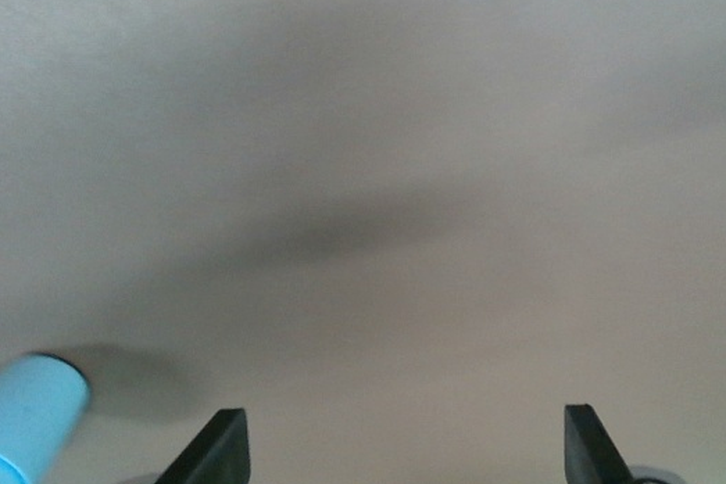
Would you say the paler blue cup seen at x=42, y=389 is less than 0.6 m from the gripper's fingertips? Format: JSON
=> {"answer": true}
